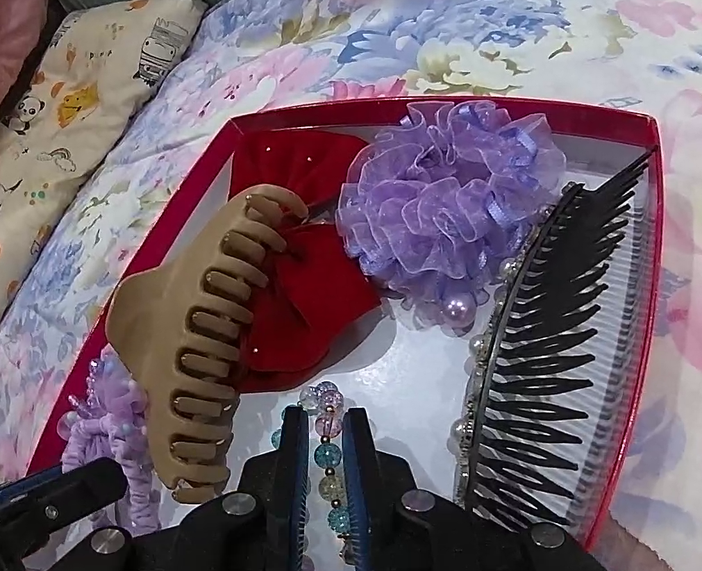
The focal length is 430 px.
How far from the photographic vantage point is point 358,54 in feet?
0.82

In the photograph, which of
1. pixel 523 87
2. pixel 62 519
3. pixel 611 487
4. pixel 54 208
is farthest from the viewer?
pixel 54 208

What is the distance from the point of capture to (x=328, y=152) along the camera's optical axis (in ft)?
0.62

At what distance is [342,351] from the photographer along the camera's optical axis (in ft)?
0.50

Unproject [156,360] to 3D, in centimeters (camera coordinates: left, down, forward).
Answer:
(7.1, 2.7, 14.5)

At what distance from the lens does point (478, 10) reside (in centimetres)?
22.8

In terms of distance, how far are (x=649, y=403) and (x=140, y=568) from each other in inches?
5.28

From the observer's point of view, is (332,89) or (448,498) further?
(332,89)

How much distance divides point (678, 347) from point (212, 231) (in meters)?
0.17

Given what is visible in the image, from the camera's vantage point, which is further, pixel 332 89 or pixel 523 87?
pixel 332 89

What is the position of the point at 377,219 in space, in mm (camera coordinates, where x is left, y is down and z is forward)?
(-9, -22, 142)

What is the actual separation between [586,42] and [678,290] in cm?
15.3

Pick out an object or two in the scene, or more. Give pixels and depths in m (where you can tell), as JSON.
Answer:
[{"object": "black comb", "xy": [550, 368], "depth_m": 0.112}, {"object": "red-rimmed white tray", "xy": [648, 278], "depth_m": 0.096}, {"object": "beaded bracelet", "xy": [332, 500]}, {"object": "red bow", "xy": [301, 319], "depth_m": 0.153}, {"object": "purple ruffle scrunchie", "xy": [446, 201], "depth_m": 0.132}]

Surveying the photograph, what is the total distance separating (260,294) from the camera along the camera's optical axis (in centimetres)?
15.7

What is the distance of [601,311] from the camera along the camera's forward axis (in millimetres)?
119

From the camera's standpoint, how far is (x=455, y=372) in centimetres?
13.1

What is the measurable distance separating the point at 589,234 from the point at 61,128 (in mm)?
501

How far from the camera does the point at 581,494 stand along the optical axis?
0.314ft
